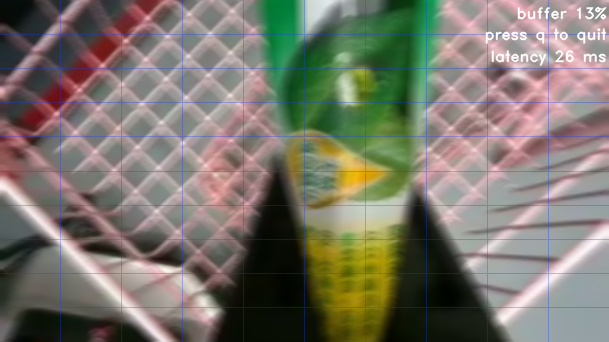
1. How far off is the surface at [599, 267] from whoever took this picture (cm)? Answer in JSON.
{"answer_cm": 95.4}
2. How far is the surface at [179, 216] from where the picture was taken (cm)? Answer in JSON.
{"answer_cm": 96.6}
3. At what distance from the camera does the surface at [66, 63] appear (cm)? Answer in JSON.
{"answer_cm": 89.0}
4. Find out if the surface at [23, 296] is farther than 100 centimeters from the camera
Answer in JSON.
{"answer": false}
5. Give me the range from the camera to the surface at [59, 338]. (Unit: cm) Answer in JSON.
{"answer_cm": 74.1}
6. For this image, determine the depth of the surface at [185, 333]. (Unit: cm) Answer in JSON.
{"answer_cm": 73.6}
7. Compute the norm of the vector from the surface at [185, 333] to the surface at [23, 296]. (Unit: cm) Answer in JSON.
{"answer_cm": 25.9}
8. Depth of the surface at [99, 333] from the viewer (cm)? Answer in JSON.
{"answer_cm": 72.6}
